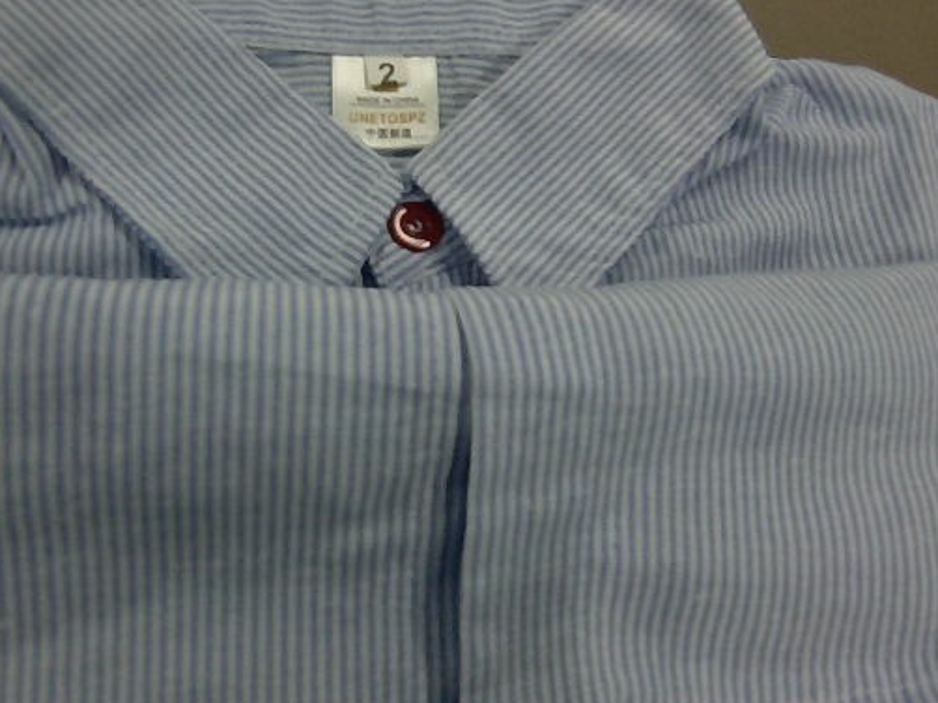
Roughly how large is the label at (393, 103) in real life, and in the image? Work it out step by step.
True span ≈ 2.5 cm
Edge pixels: (333, 103), (438, 103)
Span in the image = 438 − 333 = 105 px
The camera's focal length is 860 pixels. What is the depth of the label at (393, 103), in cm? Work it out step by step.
Distance = focal length × true span ÷ span in the image = 860 × 2.5 ÷ 105 = 20.5 cm
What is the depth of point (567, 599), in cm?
15.6
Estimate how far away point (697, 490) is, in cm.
16.2
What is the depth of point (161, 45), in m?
0.195
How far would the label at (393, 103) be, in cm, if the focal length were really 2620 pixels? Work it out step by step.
Distance = focal length × true span ÷ span in the image = 2620 × 2.5 ÷ 105 = 62.4 cm
